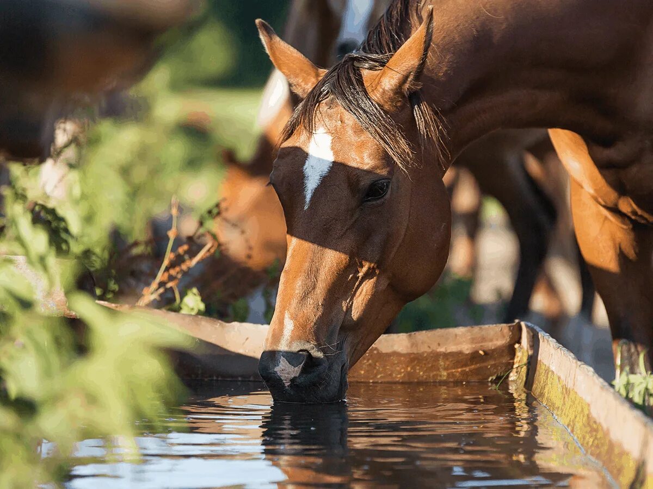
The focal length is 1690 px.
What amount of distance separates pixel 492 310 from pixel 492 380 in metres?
8.19

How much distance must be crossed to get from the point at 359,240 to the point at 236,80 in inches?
1379

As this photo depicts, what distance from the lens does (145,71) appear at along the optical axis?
1.04 m

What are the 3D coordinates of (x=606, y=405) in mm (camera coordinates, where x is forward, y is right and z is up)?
(3852, 637, -366)

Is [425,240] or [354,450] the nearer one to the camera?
[354,450]

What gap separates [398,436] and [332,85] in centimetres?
166

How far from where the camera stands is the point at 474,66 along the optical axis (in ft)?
20.3

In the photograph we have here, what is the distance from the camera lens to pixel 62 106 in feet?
4.02

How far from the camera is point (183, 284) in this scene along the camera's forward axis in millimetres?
9883

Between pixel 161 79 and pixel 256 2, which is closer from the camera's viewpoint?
pixel 161 79

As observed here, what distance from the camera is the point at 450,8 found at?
6.30 m

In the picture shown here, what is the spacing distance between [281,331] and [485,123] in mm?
1667

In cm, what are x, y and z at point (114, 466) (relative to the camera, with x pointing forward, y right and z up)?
(366, -46, -48)

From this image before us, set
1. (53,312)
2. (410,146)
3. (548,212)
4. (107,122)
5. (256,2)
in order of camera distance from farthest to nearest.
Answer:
1. (256,2)
2. (548,212)
3. (107,122)
4. (410,146)
5. (53,312)

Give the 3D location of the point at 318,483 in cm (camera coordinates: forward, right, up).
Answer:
(340, -2, -48)

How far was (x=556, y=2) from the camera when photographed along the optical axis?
6.45 meters

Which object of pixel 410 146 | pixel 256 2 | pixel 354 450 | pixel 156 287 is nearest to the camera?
pixel 354 450

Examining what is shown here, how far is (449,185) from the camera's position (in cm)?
1570

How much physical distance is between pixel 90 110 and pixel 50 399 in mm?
572

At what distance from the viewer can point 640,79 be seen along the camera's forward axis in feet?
21.7

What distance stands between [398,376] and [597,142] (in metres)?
1.26

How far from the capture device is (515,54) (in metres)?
6.31

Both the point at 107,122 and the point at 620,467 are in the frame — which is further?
the point at 107,122
